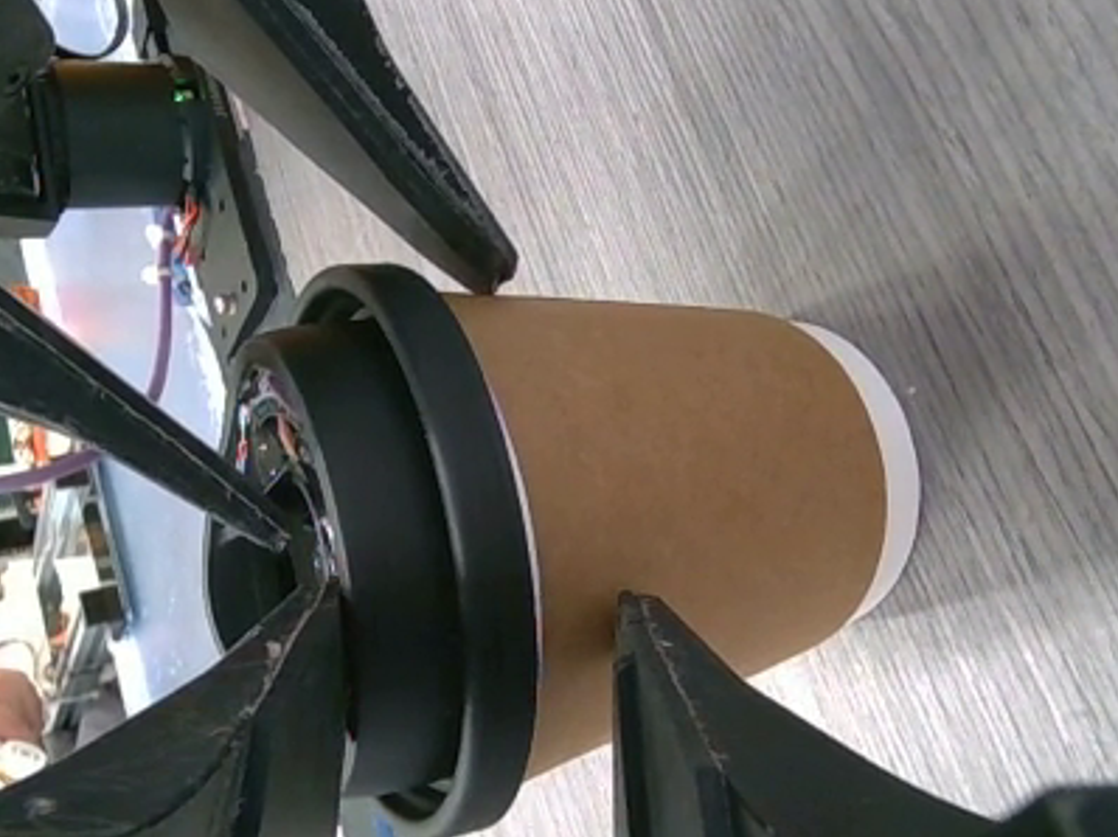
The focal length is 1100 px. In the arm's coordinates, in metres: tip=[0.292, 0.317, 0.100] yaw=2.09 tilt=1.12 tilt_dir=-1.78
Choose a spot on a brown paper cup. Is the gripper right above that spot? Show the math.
Brown paper cup: at (714, 456)
Where the gripper would land: (839, 539)
Gap right in the picture ~ 0.004 m
Gap up in the picture ~ 0.019 m
Picture right, in the arm's axes = (cos(yaw), sin(yaw)) = (cos(2.09), sin(2.09)) = (-0.496, 0.868)
Picture up, in the arm's axes = (-sin(yaw), cos(yaw)) = (-0.868, -0.496)
Move = gap right * picture right + gap up * picture up = 0.004 * (-0.496, 0.868) + 0.019 * (-0.868, -0.496) = (-0.018, -0.006) m
Target = tip + move = (0.292, 0.317) + (-0.018, -0.006) = (0.274, 0.311) m
Length of the move = sqrt((-0.018)**2 + (-0.006)**2) = 0.019 m
Lined up (within 0.02 m)? 0.019 < 0.02, so yes
